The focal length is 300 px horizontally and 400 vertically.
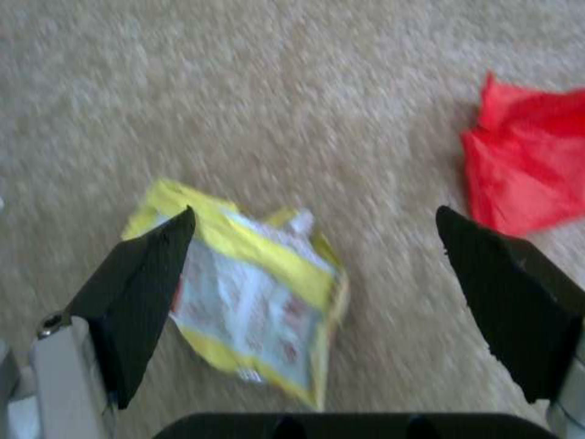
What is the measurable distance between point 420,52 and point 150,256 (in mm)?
216

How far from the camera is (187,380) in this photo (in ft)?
0.424

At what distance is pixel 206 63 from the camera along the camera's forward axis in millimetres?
192

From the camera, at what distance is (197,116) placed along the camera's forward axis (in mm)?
178

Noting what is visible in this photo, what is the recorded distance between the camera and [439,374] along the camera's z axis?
0.465 feet

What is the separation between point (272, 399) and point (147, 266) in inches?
2.98

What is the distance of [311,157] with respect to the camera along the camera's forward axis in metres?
0.180

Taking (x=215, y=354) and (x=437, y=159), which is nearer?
(x=215, y=354)

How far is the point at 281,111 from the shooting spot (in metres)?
0.188

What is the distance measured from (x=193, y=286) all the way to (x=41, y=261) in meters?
0.078

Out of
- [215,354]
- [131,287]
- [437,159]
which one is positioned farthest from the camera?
[437,159]

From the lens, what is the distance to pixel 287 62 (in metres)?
0.202

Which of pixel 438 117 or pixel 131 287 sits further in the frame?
pixel 438 117

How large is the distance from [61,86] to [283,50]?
0.449 feet

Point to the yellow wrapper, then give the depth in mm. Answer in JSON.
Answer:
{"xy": [256, 293], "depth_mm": 127}

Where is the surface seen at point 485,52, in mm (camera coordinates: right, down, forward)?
(148, -96, 226)

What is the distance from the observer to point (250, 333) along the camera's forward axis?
4.93 inches

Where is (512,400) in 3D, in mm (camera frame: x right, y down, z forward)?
(106, 66, 141)
